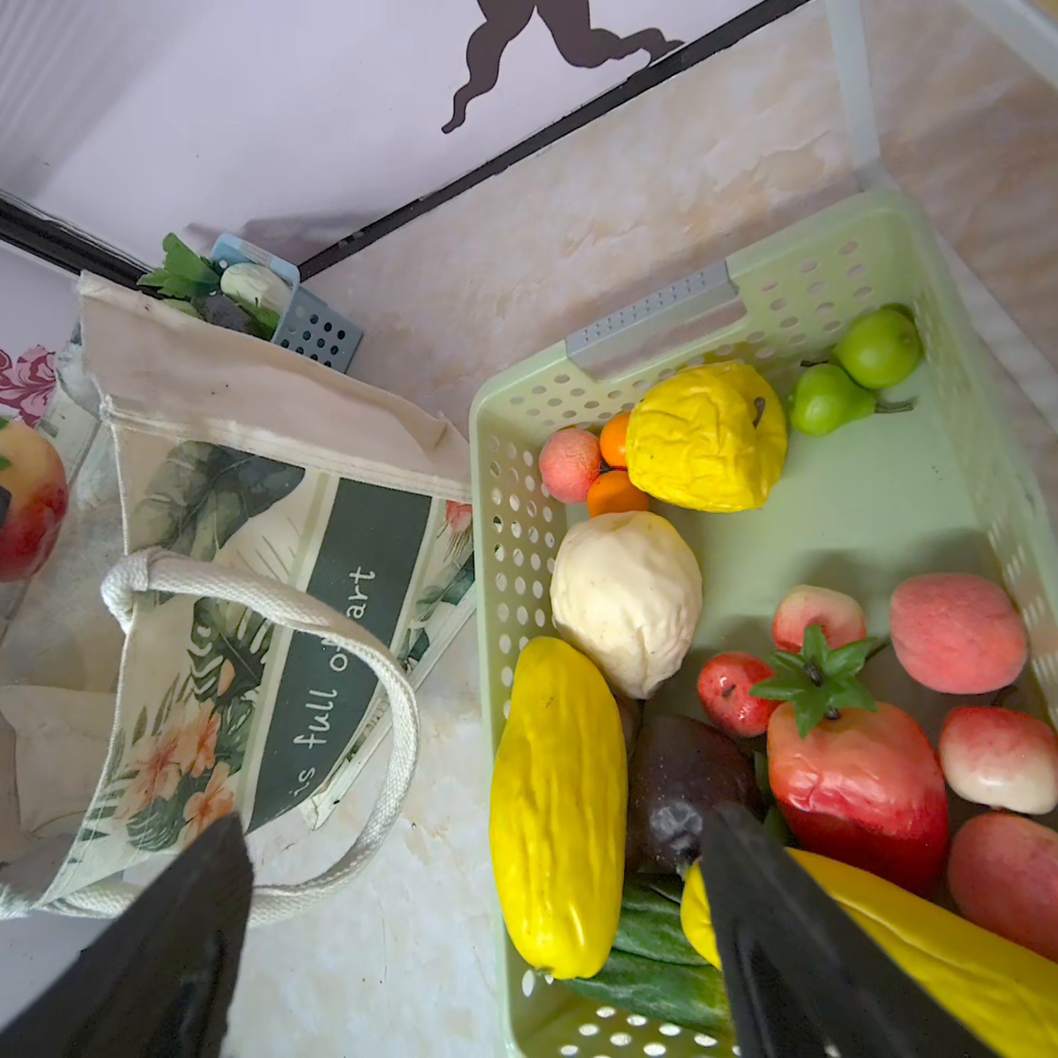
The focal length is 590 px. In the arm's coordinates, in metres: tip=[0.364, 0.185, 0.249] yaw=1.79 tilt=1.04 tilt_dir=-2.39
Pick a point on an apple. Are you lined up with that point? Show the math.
Apple: at (731, 670)
Where the gripper would land, going straight down: (784, 786)
Offset right in the image ≈ -0.018 m
Offset up in the image ≈ 0.043 m
Image right, in the arm's axes = (cos(yaw), sin(yaw)) = (cos(1.79), sin(1.79)) = (-0.217, 0.976)
Image up, in the arm's axes = (-sin(yaw), cos(yaw)) = (-0.976, -0.217)
Move = offset right × image right + offset up × image up = -0.018 × (-0.217, 0.976) + 0.043 × (-0.976, -0.217) = (-0.038, -0.027) m
Target = tip + move = (0.364, 0.185) + (-0.038, -0.027) = (0.326, 0.158) m
Distance to move = √((-0.038)² + (-0.027)²) = 0.047 m
Lined up (within 0.02 m)? 0.047 ≥ 0.02, so no
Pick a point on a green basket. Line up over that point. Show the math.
Green basket: at (901, 497)
Where the gripper would land, going straight down: (784, 786)
Offset right in the image ≈ 0.057 m
Offset up in the image ≈ 0.108 m
Image right, in the arm's axes = (cos(yaw), sin(yaw)) = (cos(1.79), sin(1.79)) = (-0.217, 0.976)
Image up, in the arm's axes = (-sin(yaw), cos(yaw)) = (-0.976, -0.217)
Move = offset right × image right + offset up × image up = 0.057 × (-0.217, 0.976) + 0.108 × (-0.976, -0.217) = (-0.118, 0.032) m
Target = tip + move = (0.364, 0.185) + (-0.118, 0.032) = (0.246, 0.217) m
Distance to move = √((-0.118)² + 0.032²) = 0.122 m
Already lined up (within 0.02 m)? 0.122 ≥ 0.02, so no
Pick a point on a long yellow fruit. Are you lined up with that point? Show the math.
Long yellow fruit: at (561, 765)
Where the gripper would land, going straight down: (784, 786)
Offset right in the image ≈ -0.072 m
Offset up in the image ≈ 0.007 m
Image right, in the arm's axes = (cos(yaw), sin(yaw)) = (cos(1.79), sin(1.79)) = (-0.217, 0.976)
Image up, in the arm's axes = (-sin(yaw), cos(yaw)) = (-0.976, -0.217)
Move = offset right × image right + offset up × image up = -0.072 × (-0.217, 0.976) + 0.007 × (-0.976, -0.217) = (0.009, -0.072) m
Target = tip + move = (0.364, 0.185) + (0.009, -0.072) = (0.373, 0.113) m
Distance to move = √(0.009² + (-0.072)²) = 0.073 m
Lined up (within 0.02 m)? 0.073 ≥ 0.02, so no
